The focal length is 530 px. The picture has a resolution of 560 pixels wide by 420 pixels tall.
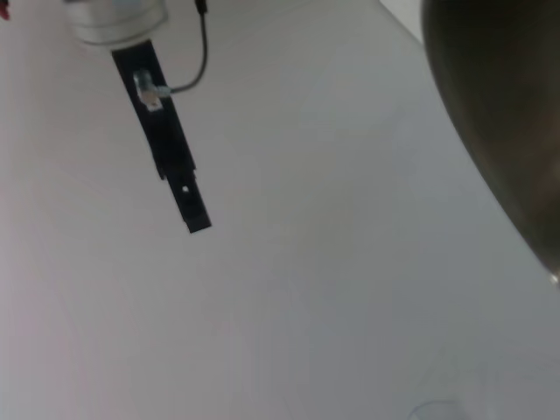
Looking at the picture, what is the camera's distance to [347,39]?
456 mm

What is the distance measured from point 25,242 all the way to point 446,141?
35.7 centimetres

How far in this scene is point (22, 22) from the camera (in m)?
0.423

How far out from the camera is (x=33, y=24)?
42.3cm

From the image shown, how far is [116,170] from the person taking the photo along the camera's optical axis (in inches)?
16.91

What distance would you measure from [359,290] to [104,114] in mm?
253

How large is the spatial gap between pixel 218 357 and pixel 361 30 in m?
0.300

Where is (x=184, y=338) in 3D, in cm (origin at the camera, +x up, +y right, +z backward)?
(-10.2, -7.3, -43.2)

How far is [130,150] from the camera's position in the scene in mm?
431

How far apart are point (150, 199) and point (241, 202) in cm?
7.3

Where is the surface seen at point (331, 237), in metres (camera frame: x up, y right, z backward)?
(-0.021, 0.048, -0.448)

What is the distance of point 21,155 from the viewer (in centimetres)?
42.2

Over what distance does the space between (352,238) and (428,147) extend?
0.340 ft

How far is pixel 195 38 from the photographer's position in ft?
1.455

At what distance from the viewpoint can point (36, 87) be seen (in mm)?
423

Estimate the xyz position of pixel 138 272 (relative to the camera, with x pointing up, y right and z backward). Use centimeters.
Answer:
(-4.9, -10.9, -43.0)

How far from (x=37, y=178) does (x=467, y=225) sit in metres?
0.358

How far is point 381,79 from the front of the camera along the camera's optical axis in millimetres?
459
